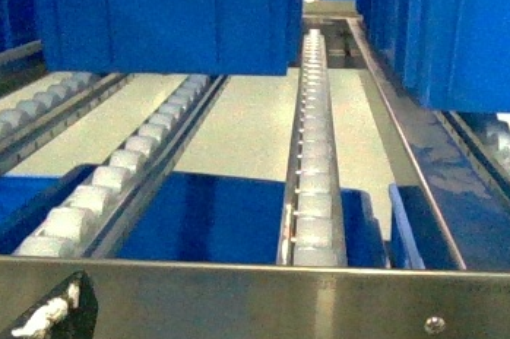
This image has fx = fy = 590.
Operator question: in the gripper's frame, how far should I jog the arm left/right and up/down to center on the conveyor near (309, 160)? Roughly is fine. Move 1 centimetre to the right and 17 centimetres down.
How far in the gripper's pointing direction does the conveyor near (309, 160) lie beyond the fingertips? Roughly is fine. 32 centimetres along the approach axis.
